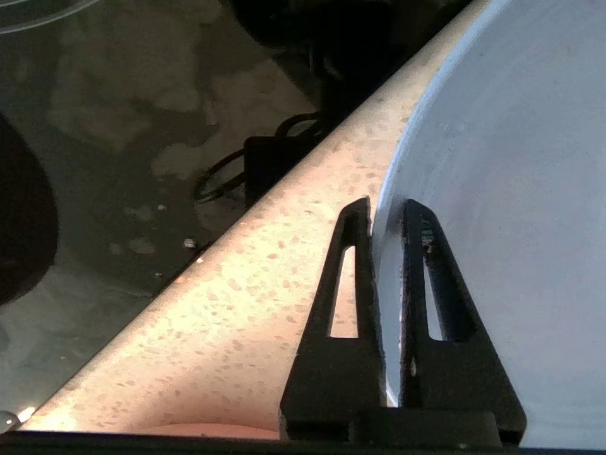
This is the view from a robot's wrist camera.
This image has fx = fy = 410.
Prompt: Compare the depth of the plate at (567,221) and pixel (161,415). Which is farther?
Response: Pixel (161,415)

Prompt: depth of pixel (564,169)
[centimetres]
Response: 13.0 cm

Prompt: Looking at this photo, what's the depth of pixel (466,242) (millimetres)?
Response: 140 mm

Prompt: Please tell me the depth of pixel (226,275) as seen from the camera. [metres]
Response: 0.150 m

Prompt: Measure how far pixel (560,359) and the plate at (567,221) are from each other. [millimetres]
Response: 57 mm

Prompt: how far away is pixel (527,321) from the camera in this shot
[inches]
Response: 5.8 in

